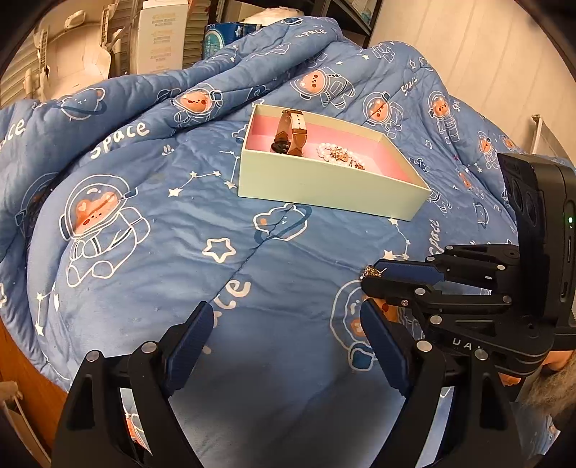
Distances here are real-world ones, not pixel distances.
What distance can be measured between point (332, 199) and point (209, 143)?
16.3 centimetres

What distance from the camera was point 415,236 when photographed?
0.717ft

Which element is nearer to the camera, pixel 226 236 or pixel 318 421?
pixel 318 421

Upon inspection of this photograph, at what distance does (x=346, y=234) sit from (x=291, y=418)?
0.503ft

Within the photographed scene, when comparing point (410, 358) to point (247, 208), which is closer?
point (410, 358)

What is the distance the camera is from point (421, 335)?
139mm

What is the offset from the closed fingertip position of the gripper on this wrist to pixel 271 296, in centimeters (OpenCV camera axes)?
(-1.0, 0.0, 1.0)

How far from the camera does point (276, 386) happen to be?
100 mm

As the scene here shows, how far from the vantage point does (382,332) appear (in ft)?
0.282

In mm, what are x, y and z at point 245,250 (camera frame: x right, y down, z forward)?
(-30, 6, 158)

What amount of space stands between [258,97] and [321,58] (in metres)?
0.186

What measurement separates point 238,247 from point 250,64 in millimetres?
295

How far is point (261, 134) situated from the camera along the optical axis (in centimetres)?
29.0

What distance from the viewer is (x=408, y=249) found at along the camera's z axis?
20.2 cm

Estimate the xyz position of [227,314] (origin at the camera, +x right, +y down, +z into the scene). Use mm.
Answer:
(-36, 43, 124)

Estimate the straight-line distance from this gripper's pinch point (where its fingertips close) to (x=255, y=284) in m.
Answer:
0.025

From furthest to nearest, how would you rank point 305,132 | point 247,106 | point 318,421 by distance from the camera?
point 247,106, point 305,132, point 318,421

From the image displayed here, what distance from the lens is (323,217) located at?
0.203m

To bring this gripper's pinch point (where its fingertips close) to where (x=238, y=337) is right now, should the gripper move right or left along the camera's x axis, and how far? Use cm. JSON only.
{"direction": "left", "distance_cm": 2.8}

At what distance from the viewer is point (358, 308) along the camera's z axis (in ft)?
0.481

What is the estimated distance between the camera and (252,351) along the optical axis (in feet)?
0.366

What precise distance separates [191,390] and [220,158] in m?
0.218

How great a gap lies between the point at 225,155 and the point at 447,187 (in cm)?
40.9

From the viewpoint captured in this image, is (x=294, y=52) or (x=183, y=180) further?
(x=294, y=52)

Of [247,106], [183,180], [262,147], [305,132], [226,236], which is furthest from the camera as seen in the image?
[247,106]

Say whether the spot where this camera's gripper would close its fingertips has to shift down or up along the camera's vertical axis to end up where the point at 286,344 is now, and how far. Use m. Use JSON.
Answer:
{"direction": "down", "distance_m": 0.025}

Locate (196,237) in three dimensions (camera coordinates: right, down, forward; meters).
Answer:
(-0.066, -0.004, 0.151)
